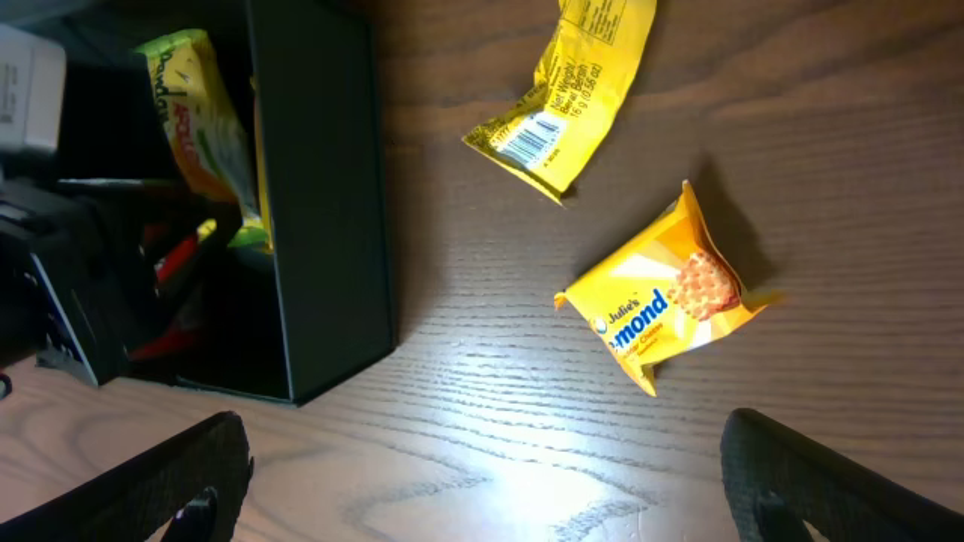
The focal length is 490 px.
Does 2.7 inches of forward motion overshoot the yellow-orange snack packet seen at [660, 300], in terms of where the gripper's fingertips end up? Answer yes or no.
Answer: no
To get the yellow packet seen at [539, 140] onto the yellow-orange snack packet seen at [660, 300], is the required image direction down or up?
Answer: down
From the gripper, is the yellow packet seen at [539, 140] toward the left or right edge of the image?
Answer: right
From the camera's view, does the yellow-orange snack packet seen at [660, 300] sit left or right of the gripper?
Answer: right
